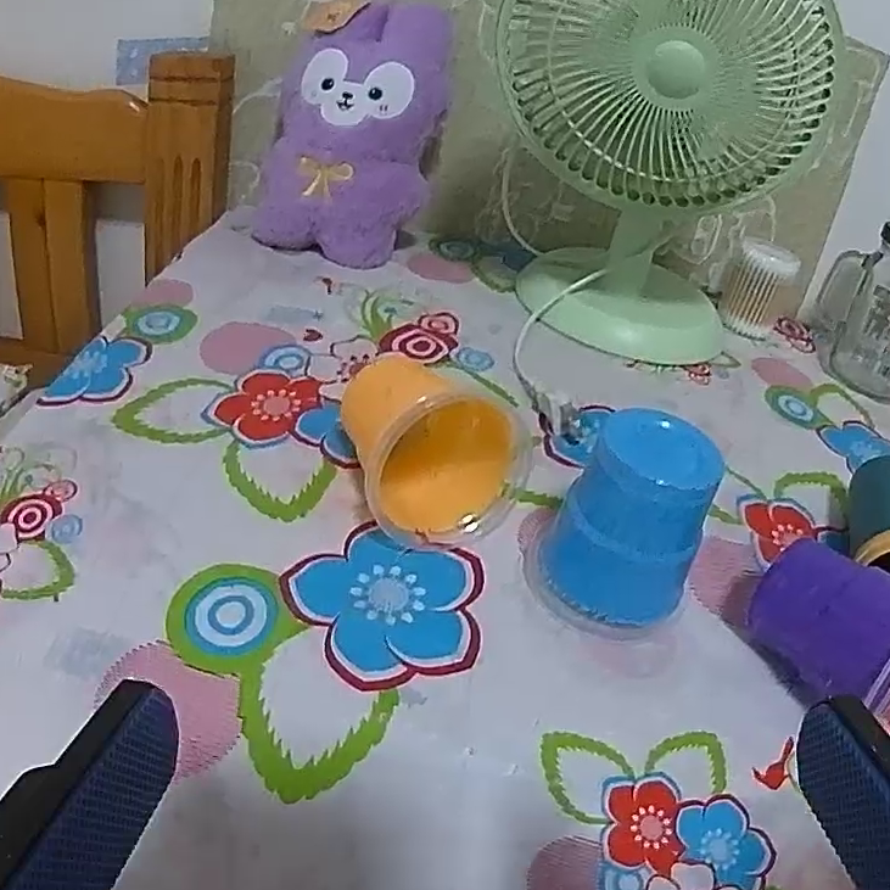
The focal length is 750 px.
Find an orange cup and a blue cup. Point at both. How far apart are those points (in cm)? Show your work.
Orange cup: pixel (436, 443), depth ≈ 37.1 cm
Blue cup: pixel (619, 548), depth ≈ 29.3 cm
Offset in the image plane ≈ 8.9 cm
Depth offset = 37.1 - 29.3 = 7.8 cm
Straight-line distance = √(offset in the image plane² + depth offset²) = √(8.9² + 7.8²) = 11.8 cm
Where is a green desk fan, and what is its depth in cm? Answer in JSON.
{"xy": [666, 43], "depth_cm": 36.5}
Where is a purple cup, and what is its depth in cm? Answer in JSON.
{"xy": [841, 625], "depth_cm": 27.3}
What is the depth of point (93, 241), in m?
0.65
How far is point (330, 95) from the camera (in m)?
0.51
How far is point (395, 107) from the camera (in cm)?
51.6
